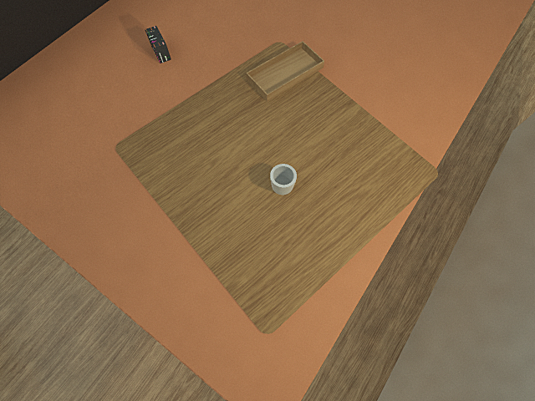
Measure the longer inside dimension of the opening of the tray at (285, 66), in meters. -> 0.146 m
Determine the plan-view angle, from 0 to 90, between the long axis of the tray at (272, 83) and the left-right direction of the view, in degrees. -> 37 degrees
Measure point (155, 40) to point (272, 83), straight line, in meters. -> 0.254 m
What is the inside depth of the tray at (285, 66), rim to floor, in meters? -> 0.017 m
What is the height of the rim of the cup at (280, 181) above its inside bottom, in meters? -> 0.033 m
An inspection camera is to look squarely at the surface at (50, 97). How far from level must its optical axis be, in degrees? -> 90 degrees
